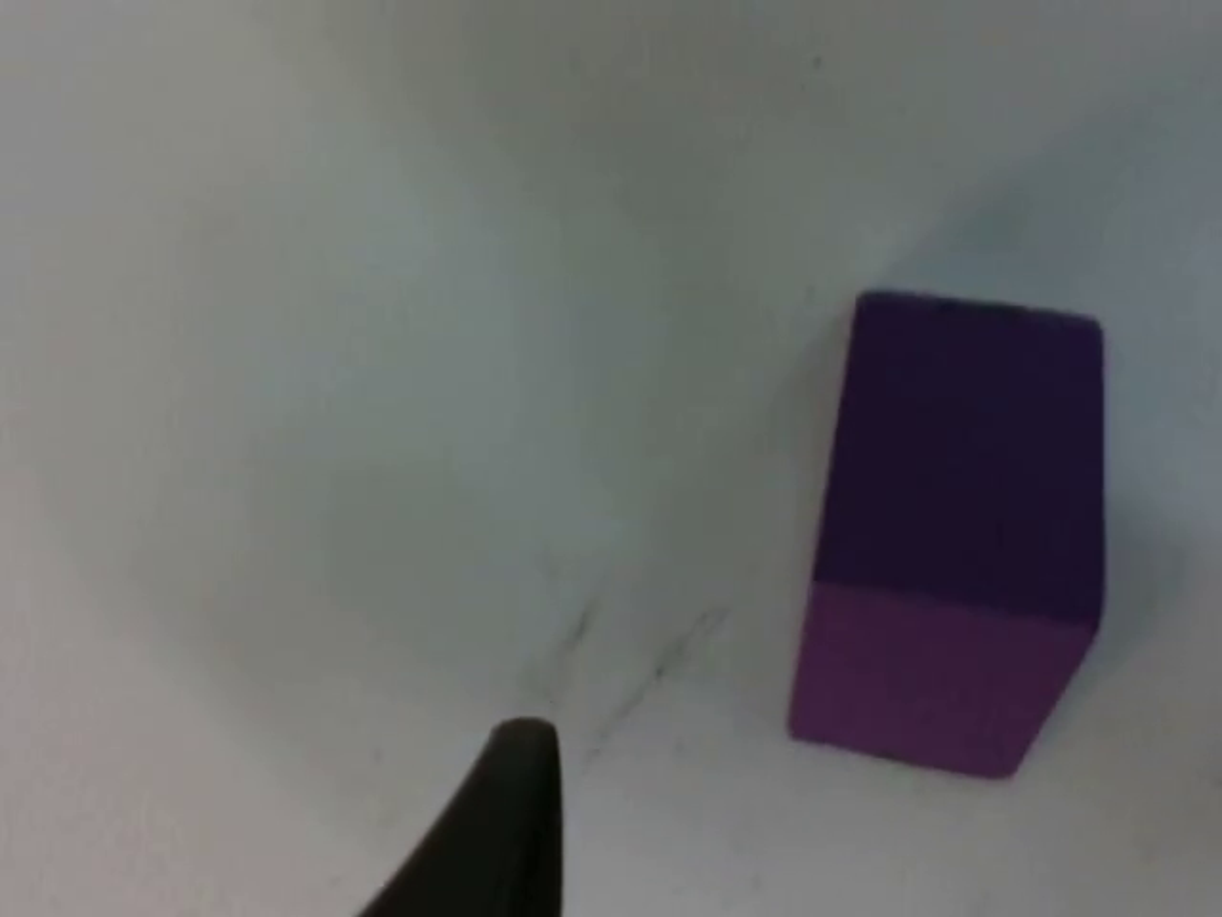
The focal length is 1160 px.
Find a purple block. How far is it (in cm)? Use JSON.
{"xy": [957, 610], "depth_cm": 12.5}
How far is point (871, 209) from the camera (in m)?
0.151
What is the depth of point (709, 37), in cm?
15.3
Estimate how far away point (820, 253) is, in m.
0.154
